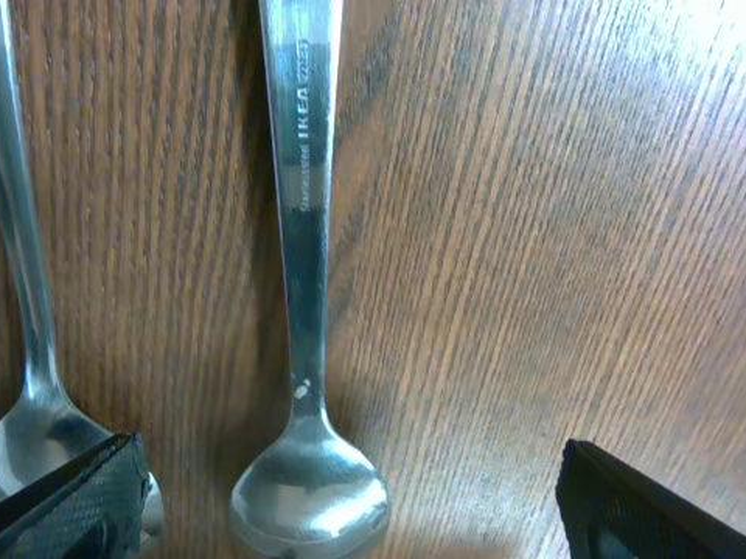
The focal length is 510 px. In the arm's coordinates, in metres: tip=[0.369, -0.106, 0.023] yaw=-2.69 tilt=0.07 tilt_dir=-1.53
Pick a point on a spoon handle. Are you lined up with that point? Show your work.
Spoon handle: at (299, 103)
Where the gripper would land: (344, 373)
Gap right in the image: about -0.009 m
Gap up in the image: about 0.063 m
Image right, in the arm's axes = (cos(yaw), sin(yaw)) = (cos(-2.69), sin(-2.69)) = (-0.900, -0.436)
Image up, in the arm's axes = (-sin(yaw), cos(yaw)) = (0.436, -0.900)
Move = gap right * image right + gap up * image up = -0.009 * (-0.900, -0.436) + 0.063 * (0.436, -0.900) = (0.036, -0.053) m
Target = tip + move = (0.369, -0.106) + (0.036, -0.053) = (0.405, -0.159) m
Distance to move = sqrt(0.036^2 + (-0.053)^2) = 0.064 m
Lined up (within 0.02 m)? 0.064 >= 0.02, so no
